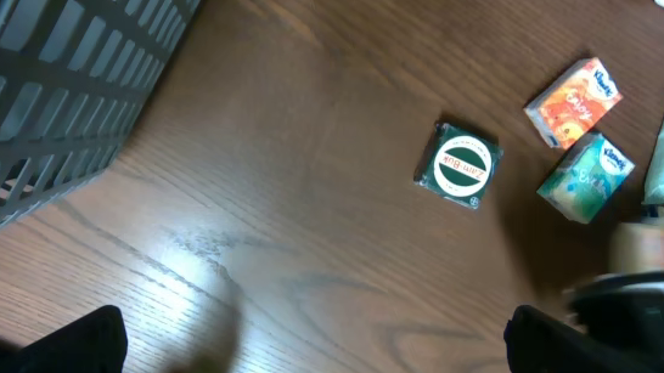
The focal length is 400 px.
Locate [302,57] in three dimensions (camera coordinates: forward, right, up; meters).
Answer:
(0.365, -0.028, 0.119)

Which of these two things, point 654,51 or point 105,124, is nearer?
point 105,124

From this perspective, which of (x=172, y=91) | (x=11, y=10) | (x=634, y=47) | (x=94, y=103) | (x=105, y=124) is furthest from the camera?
(x=634, y=47)

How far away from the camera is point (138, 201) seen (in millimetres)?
359

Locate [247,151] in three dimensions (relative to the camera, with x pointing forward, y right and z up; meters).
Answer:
(0.368, -0.080, 0.033)

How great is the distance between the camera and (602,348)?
7.3 cm

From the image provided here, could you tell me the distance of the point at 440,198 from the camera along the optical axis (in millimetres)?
398

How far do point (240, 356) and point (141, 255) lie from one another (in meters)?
0.14

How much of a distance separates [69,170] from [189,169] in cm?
11.9

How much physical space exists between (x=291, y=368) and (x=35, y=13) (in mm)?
367

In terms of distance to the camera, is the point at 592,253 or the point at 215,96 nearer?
the point at 215,96

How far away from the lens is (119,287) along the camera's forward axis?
1.200ft

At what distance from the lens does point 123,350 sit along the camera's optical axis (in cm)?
9.4

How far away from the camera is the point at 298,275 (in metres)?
0.39

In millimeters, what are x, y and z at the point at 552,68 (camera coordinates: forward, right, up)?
(398, 217, 116)

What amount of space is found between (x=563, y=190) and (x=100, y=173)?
42.0cm

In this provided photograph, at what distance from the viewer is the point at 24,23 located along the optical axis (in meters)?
0.13

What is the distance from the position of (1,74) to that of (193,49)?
236 millimetres

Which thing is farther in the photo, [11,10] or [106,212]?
[106,212]

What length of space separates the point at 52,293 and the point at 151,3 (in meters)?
0.29

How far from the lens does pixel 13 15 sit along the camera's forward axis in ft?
0.40

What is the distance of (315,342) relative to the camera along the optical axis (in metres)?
0.40

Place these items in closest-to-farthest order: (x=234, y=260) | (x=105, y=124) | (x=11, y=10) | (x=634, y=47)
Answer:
(x=11, y=10), (x=105, y=124), (x=234, y=260), (x=634, y=47)
